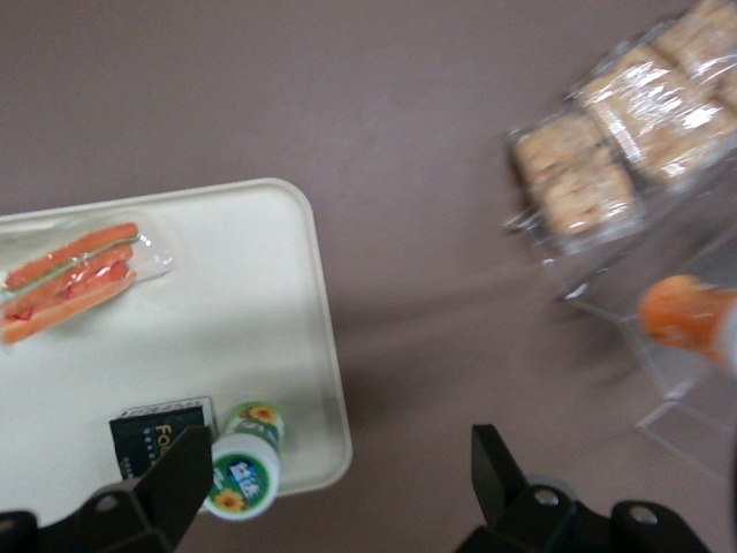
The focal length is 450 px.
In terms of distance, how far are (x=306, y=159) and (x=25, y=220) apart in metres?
0.223

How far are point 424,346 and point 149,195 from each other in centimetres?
26.1

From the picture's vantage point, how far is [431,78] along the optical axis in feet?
1.202

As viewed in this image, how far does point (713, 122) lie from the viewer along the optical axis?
0.340 meters

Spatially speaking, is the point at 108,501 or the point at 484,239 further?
the point at 484,239

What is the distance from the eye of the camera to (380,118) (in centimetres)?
36.6

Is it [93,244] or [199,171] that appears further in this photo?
[199,171]

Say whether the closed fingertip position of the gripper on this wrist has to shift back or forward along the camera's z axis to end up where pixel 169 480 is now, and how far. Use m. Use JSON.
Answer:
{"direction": "back", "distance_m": 0.044}

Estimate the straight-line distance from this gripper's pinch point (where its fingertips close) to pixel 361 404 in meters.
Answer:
0.244

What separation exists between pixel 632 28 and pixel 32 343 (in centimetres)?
56.8

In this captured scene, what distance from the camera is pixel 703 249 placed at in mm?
408

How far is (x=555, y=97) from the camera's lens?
37.8 cm

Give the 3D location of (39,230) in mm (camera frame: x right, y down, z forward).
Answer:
(-261, -36, 343)

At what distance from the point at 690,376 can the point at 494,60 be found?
0.347 meters

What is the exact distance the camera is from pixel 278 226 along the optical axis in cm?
36.5

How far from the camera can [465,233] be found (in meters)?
0.384

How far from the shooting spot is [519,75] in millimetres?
373

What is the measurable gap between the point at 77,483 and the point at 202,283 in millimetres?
202

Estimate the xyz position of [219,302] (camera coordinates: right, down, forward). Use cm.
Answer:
(-12.8, 2.1, 36.7)

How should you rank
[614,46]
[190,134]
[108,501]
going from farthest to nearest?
[614,46], [190,134], [108,501]

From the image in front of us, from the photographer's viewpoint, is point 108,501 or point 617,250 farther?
point 617,250

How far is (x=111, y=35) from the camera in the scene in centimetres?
33.9

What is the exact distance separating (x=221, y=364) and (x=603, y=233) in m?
0.325

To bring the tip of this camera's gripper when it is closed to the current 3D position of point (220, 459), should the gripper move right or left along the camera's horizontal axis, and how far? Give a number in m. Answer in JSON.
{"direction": "left", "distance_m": 0.094}

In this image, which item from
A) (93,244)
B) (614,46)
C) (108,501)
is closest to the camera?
(108,501)

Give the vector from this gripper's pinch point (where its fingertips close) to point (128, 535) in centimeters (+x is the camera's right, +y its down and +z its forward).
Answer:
(-3.7, -0.4, -7.1)

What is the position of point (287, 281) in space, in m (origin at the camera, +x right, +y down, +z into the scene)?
(-0.072, 0.004, 0.371)
